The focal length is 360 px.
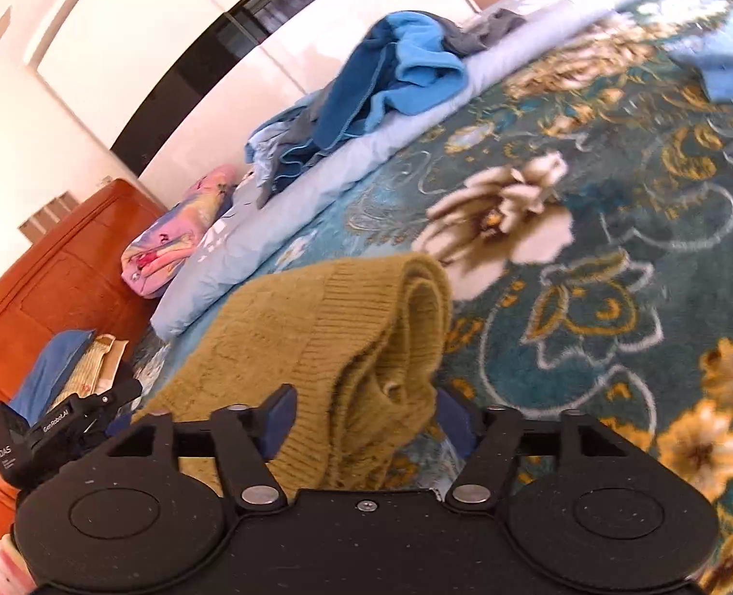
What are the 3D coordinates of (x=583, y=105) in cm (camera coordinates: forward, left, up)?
(27.9, -21.9, 19.7)

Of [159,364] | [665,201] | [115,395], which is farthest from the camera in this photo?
[159,364]

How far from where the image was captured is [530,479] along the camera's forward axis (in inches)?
4.83

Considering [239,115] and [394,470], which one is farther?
[239,115]

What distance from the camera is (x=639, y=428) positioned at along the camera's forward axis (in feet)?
0.363

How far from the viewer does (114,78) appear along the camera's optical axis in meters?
1.419

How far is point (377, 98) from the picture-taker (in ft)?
1.618

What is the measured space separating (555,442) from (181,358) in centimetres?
71.6

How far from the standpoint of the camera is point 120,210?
142.1 centimetres

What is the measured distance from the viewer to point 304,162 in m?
0.687

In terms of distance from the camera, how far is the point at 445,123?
0.493m

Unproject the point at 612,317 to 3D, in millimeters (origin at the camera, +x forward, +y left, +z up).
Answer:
(149, -122, -10)

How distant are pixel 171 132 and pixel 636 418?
2240 millimetres

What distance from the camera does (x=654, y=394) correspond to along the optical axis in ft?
0.371

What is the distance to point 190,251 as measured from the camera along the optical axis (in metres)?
1.196

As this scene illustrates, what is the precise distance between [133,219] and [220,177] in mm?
492

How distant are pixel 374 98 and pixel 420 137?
0.097 meters

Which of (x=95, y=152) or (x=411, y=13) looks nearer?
(x=411, y=13)

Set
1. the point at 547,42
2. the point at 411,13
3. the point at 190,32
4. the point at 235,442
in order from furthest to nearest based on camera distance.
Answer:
the point at 190,32 → the point at 411,13 → the point at 547,42 → the point at 235,442

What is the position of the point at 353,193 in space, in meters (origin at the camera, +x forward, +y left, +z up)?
(0.549, 0.020, 0.162)

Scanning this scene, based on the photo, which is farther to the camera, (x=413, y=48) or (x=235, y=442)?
(x=413, y=48)

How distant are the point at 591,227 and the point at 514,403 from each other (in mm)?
121

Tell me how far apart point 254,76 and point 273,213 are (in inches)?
57.46
